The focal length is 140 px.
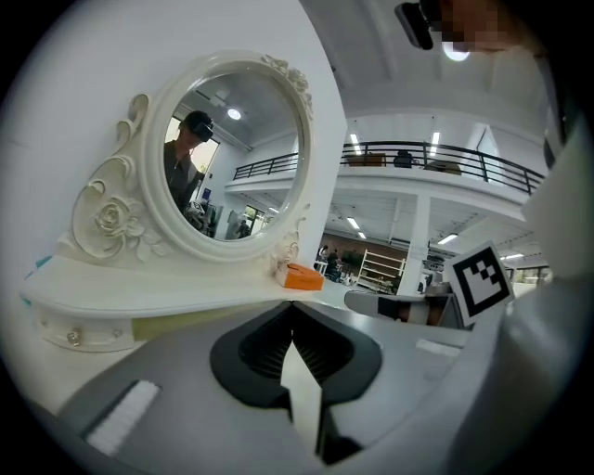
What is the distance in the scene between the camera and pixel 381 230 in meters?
4.389

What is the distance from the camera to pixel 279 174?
49.6cm

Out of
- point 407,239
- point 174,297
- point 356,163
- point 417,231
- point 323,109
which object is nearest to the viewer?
point 174,297

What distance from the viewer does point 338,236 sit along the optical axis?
5407 mm

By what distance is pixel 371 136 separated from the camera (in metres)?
2.915

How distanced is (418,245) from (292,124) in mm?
2467

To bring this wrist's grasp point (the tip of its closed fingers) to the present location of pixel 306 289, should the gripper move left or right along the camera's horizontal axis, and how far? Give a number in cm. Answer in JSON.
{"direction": "right", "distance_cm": 4.3}

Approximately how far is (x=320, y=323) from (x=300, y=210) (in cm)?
49.2

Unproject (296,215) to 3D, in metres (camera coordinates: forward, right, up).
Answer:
(0.529, 0.016, 0.078)

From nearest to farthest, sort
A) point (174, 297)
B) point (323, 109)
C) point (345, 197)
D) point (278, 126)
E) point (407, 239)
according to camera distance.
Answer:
1. point (174, 297)
2. point (278, 126)
3. point (323, 109)
4. point (345, 197)
5. point (407, 239)

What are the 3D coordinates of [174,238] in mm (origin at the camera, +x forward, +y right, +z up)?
(234, -239, -6)

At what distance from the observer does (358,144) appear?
2.838 metres

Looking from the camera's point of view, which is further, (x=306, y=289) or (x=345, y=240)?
(x=345, y=240)

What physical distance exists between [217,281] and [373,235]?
5.685 m

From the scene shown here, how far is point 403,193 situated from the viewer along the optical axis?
204.3 cm

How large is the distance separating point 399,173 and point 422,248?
1.327m

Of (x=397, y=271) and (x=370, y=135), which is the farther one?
(x=397, y=271)

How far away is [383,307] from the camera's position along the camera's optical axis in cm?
12.7

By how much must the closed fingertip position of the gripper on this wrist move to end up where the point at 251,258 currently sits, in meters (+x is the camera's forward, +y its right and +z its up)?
(0.291, -0.129, -0.012)

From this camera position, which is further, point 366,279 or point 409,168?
point 366,279

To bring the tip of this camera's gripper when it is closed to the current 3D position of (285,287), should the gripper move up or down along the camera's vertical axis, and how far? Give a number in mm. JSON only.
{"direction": "down", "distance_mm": 110}

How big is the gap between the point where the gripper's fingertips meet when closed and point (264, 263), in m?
0.371

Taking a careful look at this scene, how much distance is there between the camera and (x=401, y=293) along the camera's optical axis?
1.807 metres

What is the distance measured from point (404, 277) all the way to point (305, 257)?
2.134m

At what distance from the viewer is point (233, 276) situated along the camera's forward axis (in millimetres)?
376

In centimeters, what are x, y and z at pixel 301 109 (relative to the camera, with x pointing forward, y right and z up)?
(43.3, 3.5, 49.6)

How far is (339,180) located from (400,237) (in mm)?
3483
